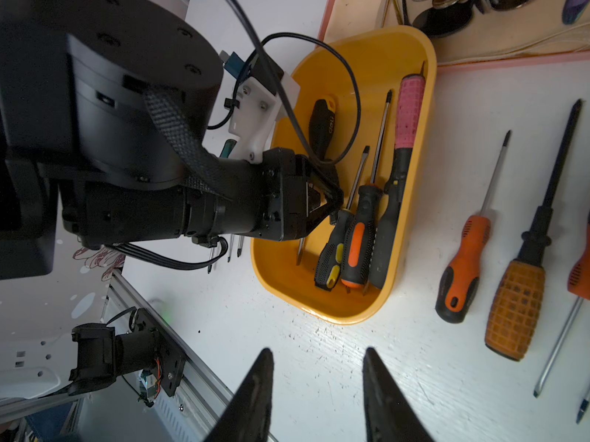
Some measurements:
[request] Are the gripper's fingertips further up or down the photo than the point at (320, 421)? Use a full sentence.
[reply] In the photo, the gripper's fingertips appear further up.
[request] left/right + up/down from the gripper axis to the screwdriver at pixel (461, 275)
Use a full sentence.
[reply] The alignment correction needed for the screwdriver at pixel (461, 275) in the gripper's frame is 11.6 centimeters right and 3.7 centimeters down.
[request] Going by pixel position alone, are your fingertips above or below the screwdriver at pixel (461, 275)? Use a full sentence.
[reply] The fingertips appear below the screwdriver at pixel (461, 275) in the image.
